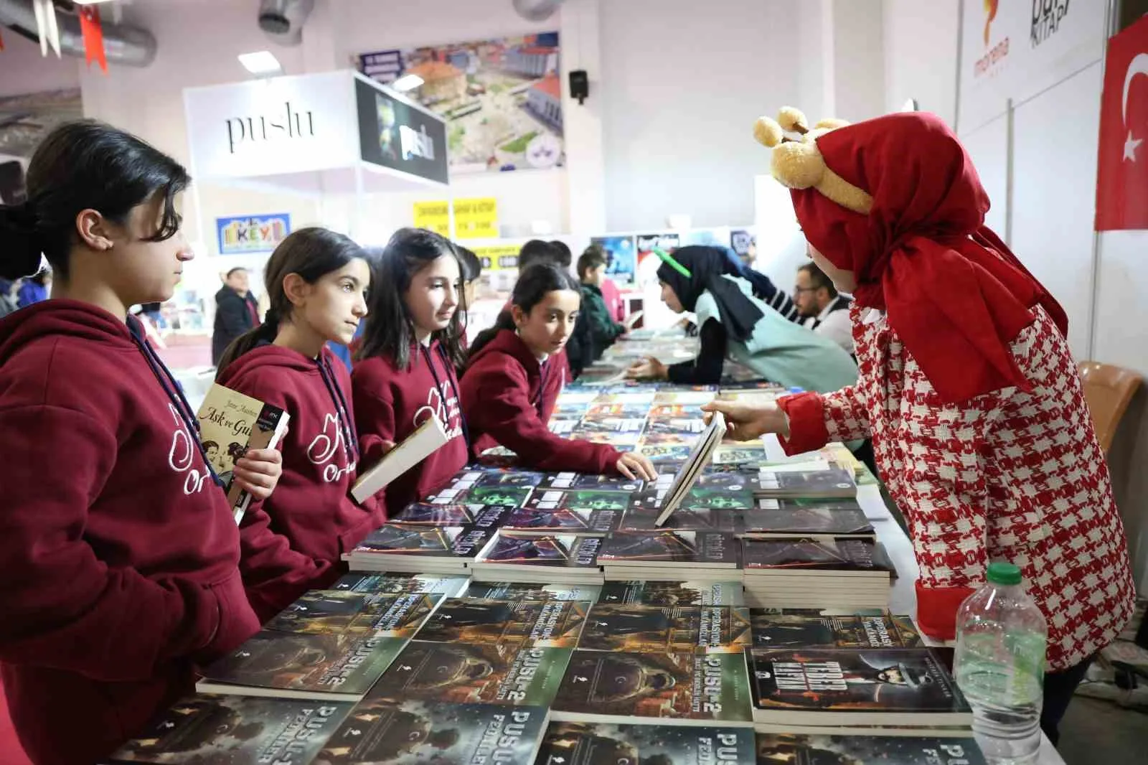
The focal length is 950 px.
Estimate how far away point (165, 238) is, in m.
1.220
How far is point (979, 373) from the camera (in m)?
1.098
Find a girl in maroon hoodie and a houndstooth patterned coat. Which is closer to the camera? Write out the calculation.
Girl in maroon hoodie: pixel (317, 417), depth ≈ 169.2 cm
Houndstooth patterned coat: pixel (987, 481), depth ≈ 121.5 cm
Depths: 121.5 < 169.2
Closer to the camera: houndstooth patterned coat
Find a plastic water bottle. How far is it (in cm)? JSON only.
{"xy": [1002, 667], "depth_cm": 114.1}
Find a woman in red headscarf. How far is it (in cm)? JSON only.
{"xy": [954, 386], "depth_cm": 110.9}
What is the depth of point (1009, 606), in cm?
111.6
